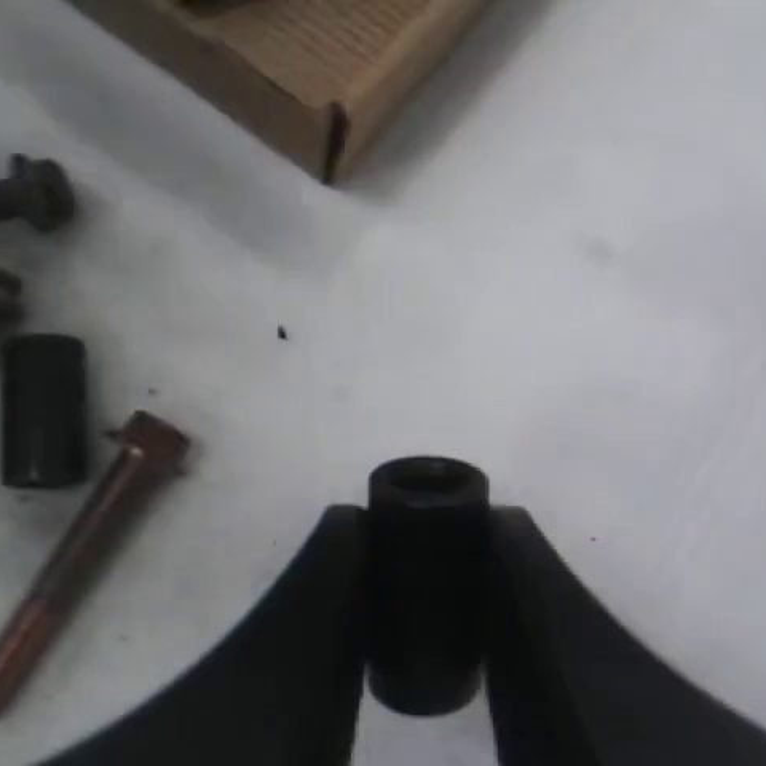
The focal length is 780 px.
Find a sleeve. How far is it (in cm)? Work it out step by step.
Position in the image: (426, 592)
Opposite edges: (425, 716), (431, 457)
Apparent span = √((431 − 425)² + (716 − 457)²) = 259 px
True span ≈ 3.6 cm
Distance from the camera = focal length × true span ÷ apparent span = 780 × 3.6 ÷ 259 = 10.8 cm
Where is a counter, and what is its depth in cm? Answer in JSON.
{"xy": [685, 319], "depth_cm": 23.3}
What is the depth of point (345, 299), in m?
0.216
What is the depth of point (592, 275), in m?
0.231
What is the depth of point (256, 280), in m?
0.213
